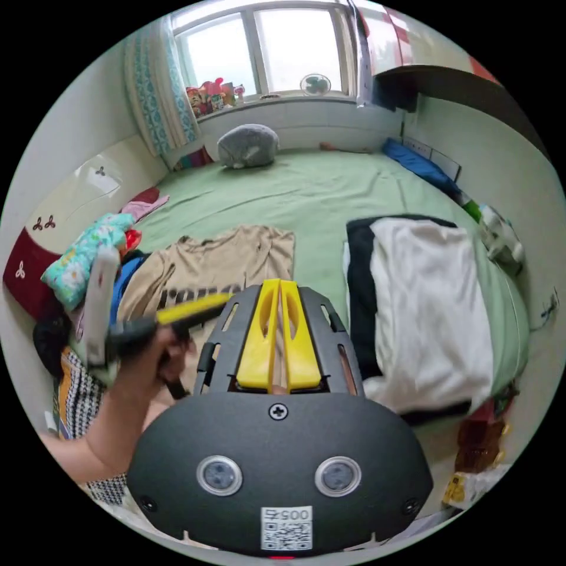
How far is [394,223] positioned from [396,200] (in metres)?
0.440

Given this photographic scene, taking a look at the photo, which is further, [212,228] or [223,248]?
[212,228]

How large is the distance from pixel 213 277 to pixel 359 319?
1.121 feet

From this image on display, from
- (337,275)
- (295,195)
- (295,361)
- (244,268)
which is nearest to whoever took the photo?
(295,361)

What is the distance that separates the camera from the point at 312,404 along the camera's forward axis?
4.6cm

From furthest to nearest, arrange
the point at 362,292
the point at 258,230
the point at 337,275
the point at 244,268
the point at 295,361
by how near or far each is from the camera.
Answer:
the point at 258,230 → the point at 244,268 → the point at 337,275 → the point at 362,292 → the point at 295,361

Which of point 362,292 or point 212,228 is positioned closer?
point 362,292

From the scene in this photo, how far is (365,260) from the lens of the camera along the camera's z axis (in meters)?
0.261

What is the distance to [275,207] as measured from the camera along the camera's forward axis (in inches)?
21.04

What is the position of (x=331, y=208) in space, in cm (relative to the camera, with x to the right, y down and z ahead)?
(15.6, -25.4, 48.8)

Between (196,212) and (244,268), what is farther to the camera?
(196,212)

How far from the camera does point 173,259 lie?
452 millimetres

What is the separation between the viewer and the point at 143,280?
1.197ft

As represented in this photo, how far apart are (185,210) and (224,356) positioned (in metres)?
0.840

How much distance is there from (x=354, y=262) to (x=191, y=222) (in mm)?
610

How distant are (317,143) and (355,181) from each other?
78.8 centimetres

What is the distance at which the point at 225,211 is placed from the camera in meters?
0.568

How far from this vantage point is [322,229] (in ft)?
1.434

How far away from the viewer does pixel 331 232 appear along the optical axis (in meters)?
0.424

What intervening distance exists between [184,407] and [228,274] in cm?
37.3

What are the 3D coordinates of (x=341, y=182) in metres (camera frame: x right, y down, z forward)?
(0.255, -0.457, 0.615)

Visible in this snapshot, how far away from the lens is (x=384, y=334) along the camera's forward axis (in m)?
0.166

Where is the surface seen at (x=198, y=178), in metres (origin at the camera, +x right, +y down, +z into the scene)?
(-0.605, -0.770, 0.934)
